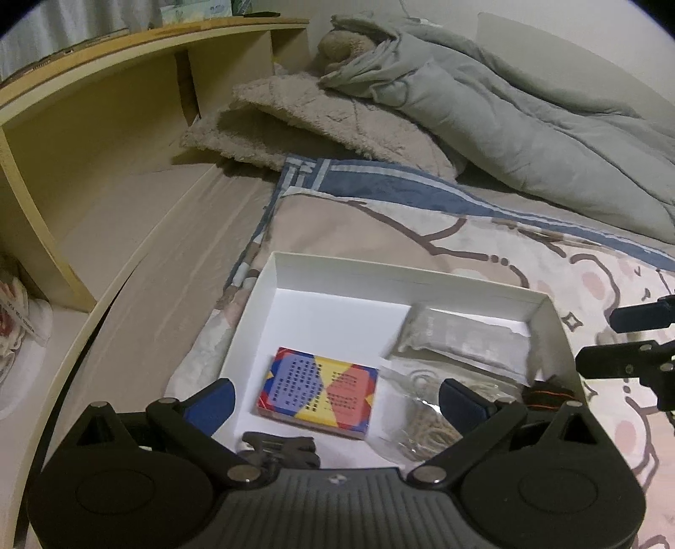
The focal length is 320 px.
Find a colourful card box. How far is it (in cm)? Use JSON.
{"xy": [319, 391], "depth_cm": 24.9}
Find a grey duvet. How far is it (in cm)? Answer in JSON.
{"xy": [506, 123], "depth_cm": 47.0}
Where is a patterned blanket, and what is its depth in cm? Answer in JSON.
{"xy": [379, 224], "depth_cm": 41.7}
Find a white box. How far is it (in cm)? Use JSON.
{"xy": [337, 264], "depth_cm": 31.7}
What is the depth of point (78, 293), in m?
0.277
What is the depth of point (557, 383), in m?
0.251
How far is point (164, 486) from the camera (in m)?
0.051
